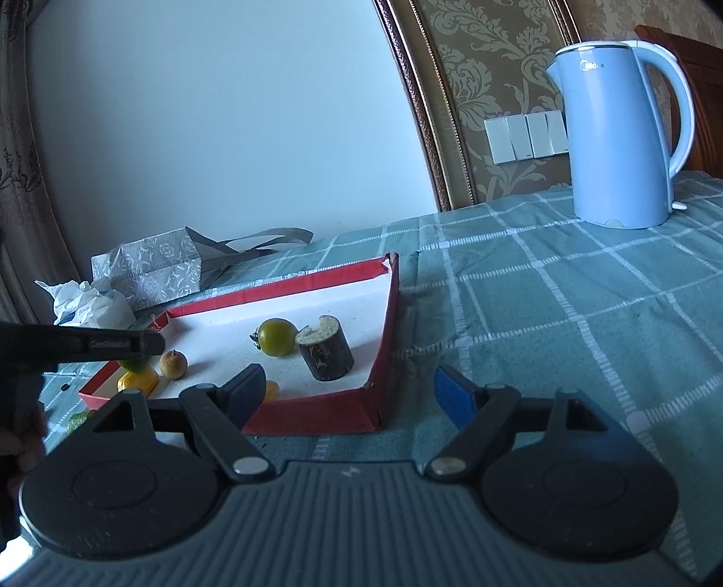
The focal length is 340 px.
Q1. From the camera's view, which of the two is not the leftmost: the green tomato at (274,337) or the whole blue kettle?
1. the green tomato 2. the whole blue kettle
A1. 2.

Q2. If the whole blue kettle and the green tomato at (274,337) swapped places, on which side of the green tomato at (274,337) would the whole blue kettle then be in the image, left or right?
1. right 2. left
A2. 2.

